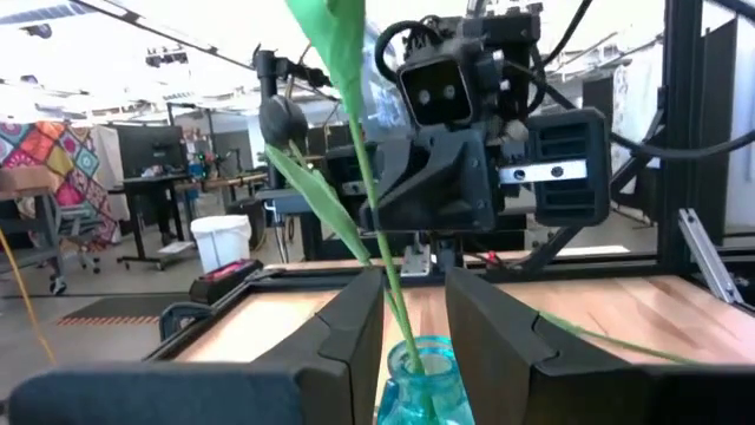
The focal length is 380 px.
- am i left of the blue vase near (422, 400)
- Yes.
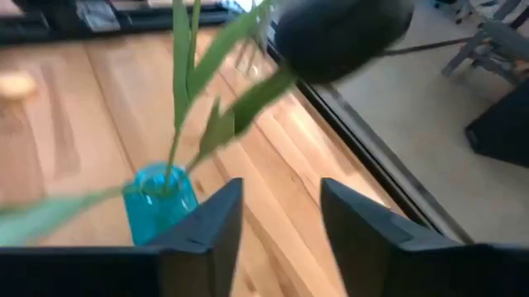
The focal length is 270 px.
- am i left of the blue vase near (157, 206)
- No.
